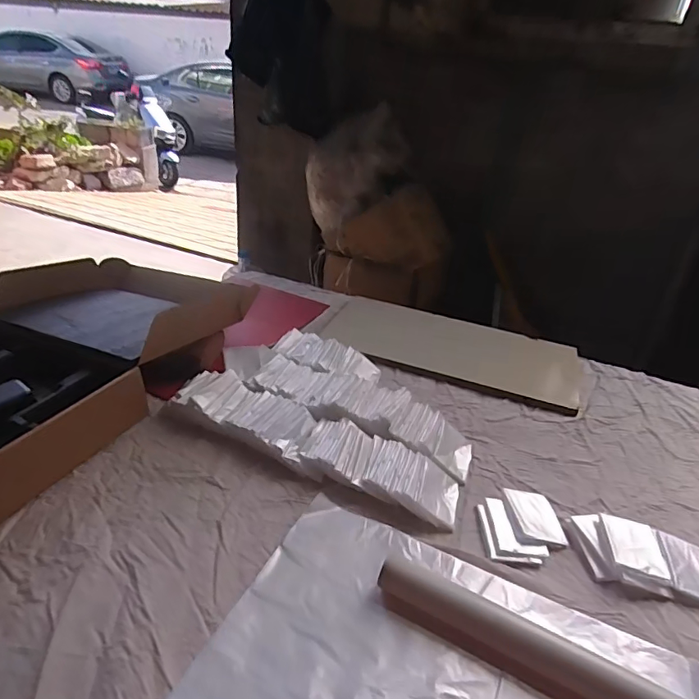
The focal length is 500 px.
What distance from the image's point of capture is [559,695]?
474 millimetres

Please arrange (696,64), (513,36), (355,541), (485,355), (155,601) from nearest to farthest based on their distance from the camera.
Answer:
(155,601) < (355,541) < (485,355) < (696,64) < (513,36)

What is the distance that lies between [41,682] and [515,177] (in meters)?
2.080

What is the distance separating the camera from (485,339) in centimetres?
104.3

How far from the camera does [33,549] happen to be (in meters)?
0.564

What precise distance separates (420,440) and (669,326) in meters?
1.527

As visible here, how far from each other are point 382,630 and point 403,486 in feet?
0.575

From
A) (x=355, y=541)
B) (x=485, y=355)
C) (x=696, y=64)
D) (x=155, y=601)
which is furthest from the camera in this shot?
(x=696, y=64)

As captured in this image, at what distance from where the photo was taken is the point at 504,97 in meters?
1.884

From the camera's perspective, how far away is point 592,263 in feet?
6.606

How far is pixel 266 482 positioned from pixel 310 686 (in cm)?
26.2

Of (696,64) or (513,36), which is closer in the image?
(696,64)

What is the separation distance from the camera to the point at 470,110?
1.924 m

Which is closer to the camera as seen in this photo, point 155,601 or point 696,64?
point 155,601

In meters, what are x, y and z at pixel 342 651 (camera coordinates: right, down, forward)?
(-0.007, 0.298, 0.491)

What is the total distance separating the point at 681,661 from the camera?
0.492 m

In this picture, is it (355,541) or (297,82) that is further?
(297,82)

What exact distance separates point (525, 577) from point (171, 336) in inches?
23.48

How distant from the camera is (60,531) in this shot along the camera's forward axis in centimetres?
58.4

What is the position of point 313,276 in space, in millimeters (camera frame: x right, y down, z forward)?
(-144, -297, 2009)

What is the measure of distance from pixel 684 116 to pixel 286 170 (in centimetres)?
141.9

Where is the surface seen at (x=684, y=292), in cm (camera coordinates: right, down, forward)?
(118.0, -20.1, 175.1)

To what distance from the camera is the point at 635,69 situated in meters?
1.712
